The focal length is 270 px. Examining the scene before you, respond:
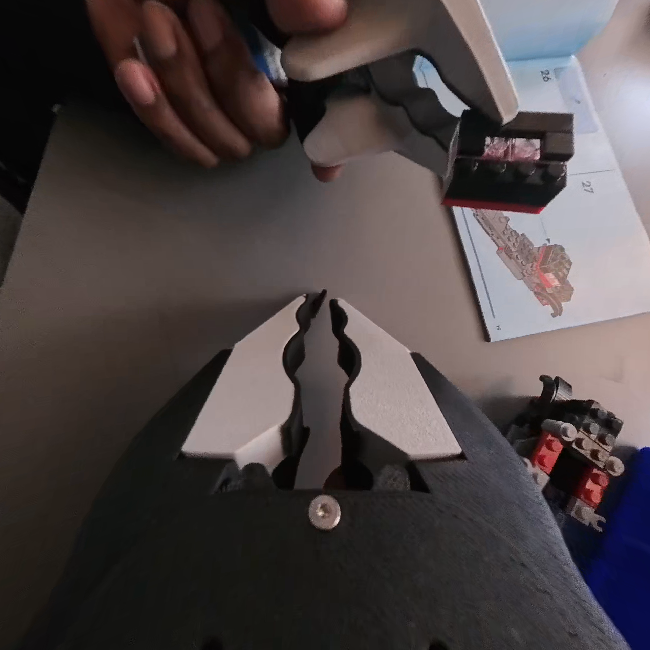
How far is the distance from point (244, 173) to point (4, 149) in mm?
173

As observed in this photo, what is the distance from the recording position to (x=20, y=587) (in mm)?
126

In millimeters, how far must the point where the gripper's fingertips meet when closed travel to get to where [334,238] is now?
43

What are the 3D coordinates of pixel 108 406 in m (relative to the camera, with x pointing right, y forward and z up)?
(-0.113, 0.143, -0.042)

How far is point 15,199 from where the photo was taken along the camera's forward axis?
201 mm

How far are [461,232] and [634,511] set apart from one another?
16.4 cm

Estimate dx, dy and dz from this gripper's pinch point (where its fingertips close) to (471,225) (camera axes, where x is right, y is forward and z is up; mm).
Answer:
(95, 21, 49)

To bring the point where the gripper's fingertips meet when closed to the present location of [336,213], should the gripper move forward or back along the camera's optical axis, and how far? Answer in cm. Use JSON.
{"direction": "forward", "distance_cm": 1.9}

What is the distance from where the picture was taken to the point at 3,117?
17.6 cm

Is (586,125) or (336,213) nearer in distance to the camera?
(336,213)

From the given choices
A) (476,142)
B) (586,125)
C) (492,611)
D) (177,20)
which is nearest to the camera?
(492,611)

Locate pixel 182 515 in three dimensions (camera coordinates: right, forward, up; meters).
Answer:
(-0.026, 0.049, -0.035)

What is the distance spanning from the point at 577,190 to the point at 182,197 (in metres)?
0.258

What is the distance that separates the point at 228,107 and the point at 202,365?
0.125m

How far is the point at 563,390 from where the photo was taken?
13.8 centimetres

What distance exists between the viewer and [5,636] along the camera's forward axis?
0.400 ft

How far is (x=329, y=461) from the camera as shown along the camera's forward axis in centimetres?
14.5

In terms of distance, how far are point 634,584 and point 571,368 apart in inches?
3.82

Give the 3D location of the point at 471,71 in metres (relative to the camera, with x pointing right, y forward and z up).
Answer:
(0.044, 0.082, 0.076)

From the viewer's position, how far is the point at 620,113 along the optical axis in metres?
0.199

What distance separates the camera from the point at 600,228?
179mm

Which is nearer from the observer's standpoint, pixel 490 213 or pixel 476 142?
pixel 476 142

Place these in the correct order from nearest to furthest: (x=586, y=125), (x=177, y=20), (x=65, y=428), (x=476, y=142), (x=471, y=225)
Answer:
(x=476, y=142) < (x=177, y=20) < (x=65, y=428) < (x=471, y=225) < (x=586, y=125)

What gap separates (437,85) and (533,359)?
0.646 ft

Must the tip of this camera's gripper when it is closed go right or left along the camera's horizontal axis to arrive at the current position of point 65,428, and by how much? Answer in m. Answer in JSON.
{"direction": "left", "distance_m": 0.131}

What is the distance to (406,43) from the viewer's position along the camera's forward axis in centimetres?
8.9

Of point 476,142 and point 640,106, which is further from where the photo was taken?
point 640,106
